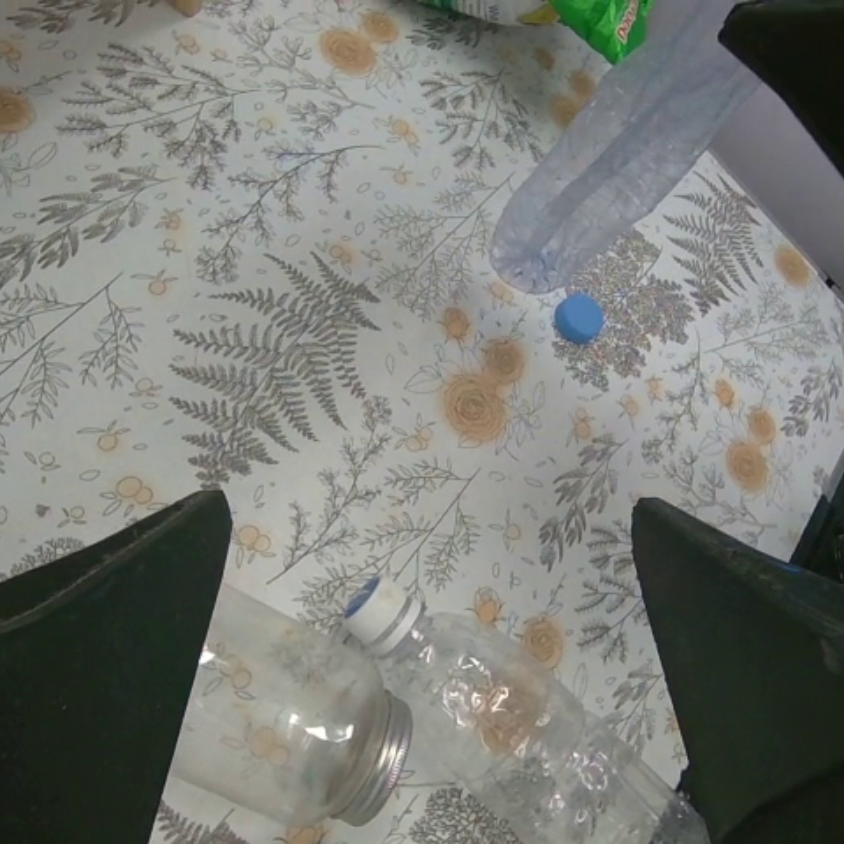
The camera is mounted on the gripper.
Is it true that the cap at (579, 317) is anywhere but the left half of the image? Format: JSON

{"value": "yes"}

To move the cap at (579, 317) toward the middle of the image, do I slide it right or left? Format: JSON

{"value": "left"}

